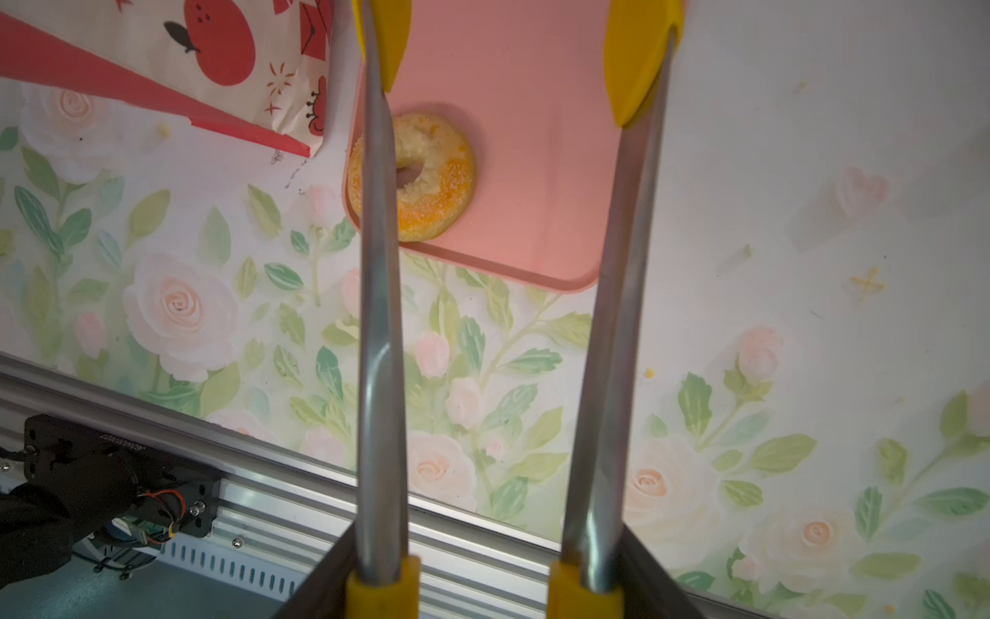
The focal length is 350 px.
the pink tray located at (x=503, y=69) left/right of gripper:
Right
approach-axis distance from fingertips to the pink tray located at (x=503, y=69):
0.24 meters
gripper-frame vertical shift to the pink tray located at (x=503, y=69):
Up 0.13 meters
